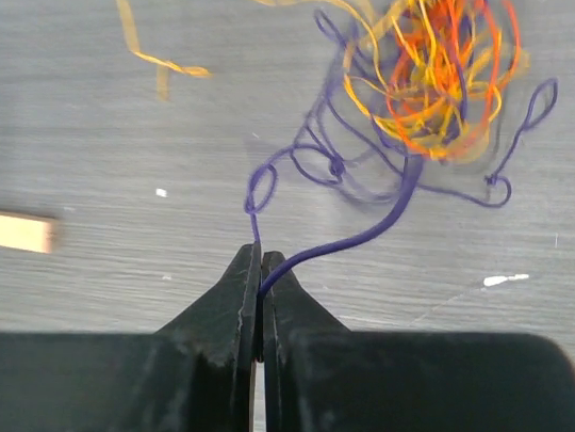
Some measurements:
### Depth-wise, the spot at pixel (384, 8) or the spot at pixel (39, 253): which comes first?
the spot at pixel (384, 8)

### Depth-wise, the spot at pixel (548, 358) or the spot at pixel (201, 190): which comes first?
the spot at pixel (548, 358)

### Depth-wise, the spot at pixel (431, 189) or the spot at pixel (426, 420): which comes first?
the spot at pixel (426, 420)

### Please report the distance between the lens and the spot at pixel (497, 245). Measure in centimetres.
about 28 cm

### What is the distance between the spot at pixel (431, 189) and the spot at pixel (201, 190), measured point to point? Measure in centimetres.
about 15 cm

